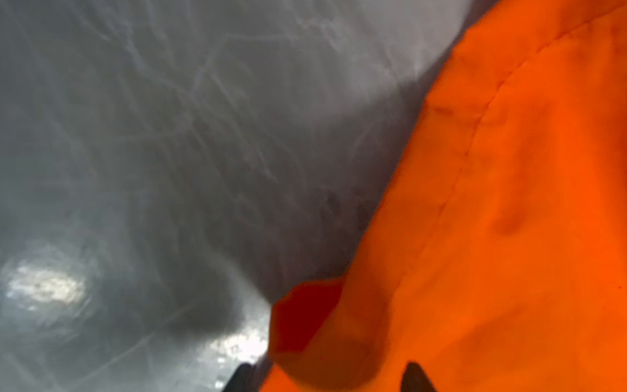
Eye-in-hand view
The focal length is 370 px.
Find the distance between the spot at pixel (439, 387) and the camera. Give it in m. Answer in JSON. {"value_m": 0.125}
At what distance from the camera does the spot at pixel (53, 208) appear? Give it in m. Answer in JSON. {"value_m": 0.091}
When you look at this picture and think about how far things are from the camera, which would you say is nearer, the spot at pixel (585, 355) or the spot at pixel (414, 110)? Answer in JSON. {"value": "spot at pixel (414, 110)"}
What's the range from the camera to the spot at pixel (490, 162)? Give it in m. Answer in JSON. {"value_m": 0.112}
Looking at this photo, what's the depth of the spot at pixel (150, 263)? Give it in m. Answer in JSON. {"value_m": 0.100}
